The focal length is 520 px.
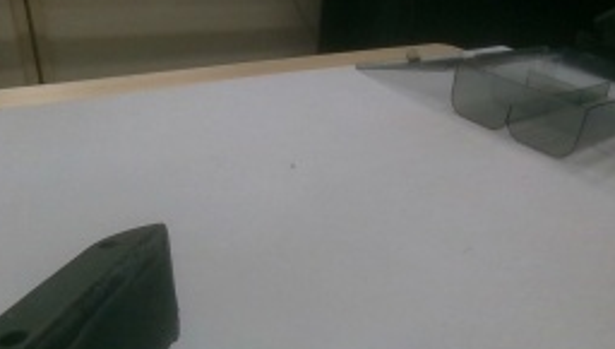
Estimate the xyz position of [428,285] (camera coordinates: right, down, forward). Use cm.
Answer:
(5.8, 5.3, 24.3)

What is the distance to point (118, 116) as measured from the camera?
0.39 metres

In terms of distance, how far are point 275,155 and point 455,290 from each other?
0.535 feet

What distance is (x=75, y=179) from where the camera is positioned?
0.31m

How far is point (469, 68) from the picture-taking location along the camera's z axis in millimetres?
434

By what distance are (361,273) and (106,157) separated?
0.600 feet

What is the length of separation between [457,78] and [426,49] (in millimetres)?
291

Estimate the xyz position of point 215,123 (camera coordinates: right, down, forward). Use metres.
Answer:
(-0.066, -0.036, 0.395)

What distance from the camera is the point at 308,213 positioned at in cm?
29.4

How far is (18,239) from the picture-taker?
25.7cm

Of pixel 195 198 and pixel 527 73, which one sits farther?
pixel 527 73

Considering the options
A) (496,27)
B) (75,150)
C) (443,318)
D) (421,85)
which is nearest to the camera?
(443,318)

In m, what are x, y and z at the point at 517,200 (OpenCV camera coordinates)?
(0.136, 0.017, 0.325)

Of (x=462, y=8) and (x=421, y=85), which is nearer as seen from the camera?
(x=421, y=85)

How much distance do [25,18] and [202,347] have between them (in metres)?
1.36

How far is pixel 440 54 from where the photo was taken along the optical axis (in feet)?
2.26

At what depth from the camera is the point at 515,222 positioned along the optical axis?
30.0cm

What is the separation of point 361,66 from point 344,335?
15.54 inches

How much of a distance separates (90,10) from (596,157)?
1335 mm

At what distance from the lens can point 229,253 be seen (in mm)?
256

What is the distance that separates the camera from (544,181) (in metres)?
0.35

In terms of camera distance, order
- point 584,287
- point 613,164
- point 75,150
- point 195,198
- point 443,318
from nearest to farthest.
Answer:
point 443,318 < point 584,287 < point 195,198 < point 75,150 < point 613,164

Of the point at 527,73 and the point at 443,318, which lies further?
the point at 527,73
